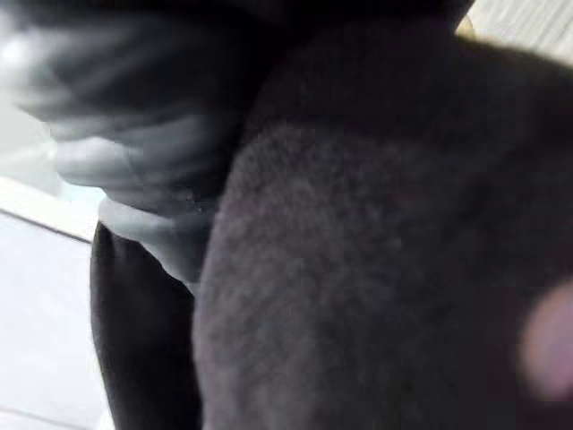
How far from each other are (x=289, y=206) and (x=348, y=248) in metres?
0.02

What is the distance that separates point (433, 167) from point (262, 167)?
42 mm

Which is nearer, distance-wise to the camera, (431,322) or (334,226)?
(431,322)

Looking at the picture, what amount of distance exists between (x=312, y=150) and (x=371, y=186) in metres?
0.02

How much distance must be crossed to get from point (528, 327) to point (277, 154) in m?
0.06

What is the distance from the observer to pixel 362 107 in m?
0.07

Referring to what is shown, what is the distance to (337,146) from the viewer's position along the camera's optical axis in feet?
0.23

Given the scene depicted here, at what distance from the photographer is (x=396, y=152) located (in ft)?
0.22

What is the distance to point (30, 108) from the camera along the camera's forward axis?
5.0 centimetres

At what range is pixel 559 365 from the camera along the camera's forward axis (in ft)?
0.13

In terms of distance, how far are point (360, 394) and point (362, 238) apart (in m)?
0.03

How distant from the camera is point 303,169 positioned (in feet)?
0.24

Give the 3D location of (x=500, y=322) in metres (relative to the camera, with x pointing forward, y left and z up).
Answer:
(0.049, -0.039, -0.018)

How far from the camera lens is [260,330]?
61 mm

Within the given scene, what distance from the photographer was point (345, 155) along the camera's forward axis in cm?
7.1

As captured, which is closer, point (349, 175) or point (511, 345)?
point (511, 345)

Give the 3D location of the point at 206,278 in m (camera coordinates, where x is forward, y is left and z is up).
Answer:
(0.065, 0.018, -0.013)

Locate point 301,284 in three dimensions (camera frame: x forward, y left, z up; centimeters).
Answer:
(6.4, -0.5, -1.4)

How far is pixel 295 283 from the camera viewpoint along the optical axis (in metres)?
0.06

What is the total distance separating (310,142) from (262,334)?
47mm
